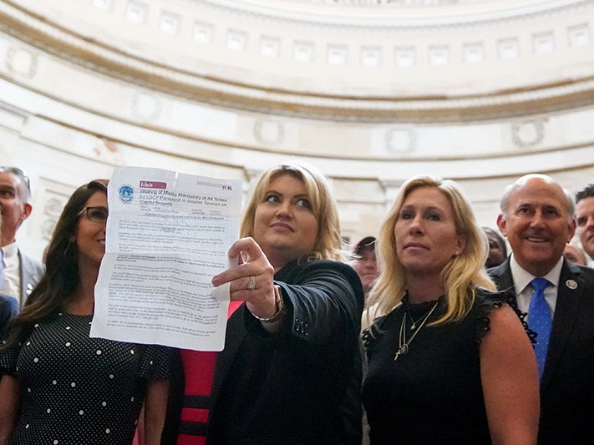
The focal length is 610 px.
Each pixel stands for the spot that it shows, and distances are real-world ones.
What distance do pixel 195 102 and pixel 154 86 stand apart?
907mm

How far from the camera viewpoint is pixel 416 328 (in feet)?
8.12

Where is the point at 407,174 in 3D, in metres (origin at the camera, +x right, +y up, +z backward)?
(2.39, 1.03, -13.18)

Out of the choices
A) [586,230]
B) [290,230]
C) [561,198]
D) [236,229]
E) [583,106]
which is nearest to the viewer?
[236,229]

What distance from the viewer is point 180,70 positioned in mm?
13041

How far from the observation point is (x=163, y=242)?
2.01 m

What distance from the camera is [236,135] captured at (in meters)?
13.2

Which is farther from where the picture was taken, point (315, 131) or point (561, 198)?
point (315, 131)

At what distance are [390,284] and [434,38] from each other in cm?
1350

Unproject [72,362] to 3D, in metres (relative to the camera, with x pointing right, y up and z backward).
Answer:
(-0.95, -0.59, -2.59)

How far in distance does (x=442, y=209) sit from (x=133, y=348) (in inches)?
58.0

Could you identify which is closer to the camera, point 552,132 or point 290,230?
point 290,230

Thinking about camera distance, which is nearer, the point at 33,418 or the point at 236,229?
the point at 236,229

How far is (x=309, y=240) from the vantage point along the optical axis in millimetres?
2556

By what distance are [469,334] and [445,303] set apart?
0.70 ft

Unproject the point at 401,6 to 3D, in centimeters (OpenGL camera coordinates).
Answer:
(266, 550, -1549)

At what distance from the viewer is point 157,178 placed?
2.05 m

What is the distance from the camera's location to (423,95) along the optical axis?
45.1 feet

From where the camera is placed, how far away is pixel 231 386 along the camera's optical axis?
88.4 inches

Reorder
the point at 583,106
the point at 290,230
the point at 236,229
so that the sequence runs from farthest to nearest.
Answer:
the point at 583,106 > the point at 290,230 > the point at 236,229

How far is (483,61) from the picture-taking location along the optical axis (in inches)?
572

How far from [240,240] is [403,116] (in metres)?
12.3

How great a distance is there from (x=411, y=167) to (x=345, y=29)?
428cm
